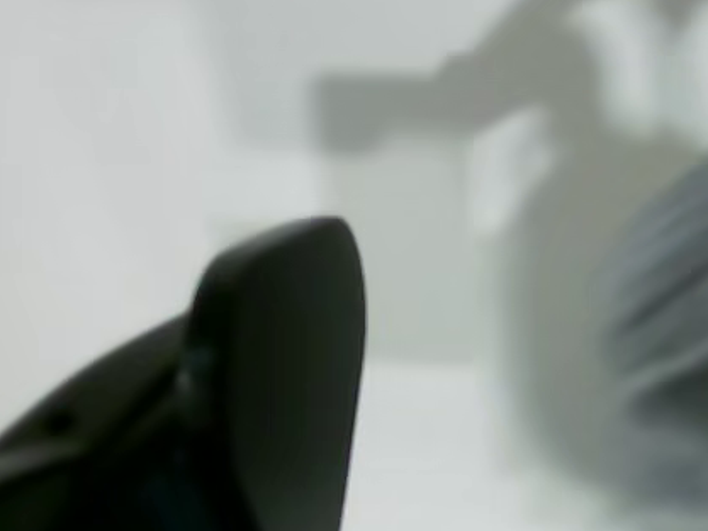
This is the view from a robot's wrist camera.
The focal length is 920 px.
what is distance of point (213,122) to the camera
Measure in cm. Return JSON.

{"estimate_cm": 22.0}

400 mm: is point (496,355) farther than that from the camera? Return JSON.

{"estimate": false}

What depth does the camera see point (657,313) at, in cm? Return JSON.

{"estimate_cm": 20.2}

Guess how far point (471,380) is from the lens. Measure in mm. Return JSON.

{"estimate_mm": 228}

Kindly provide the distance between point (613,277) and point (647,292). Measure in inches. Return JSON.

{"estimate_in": 0.3}

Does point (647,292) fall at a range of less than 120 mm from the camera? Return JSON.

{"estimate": false}

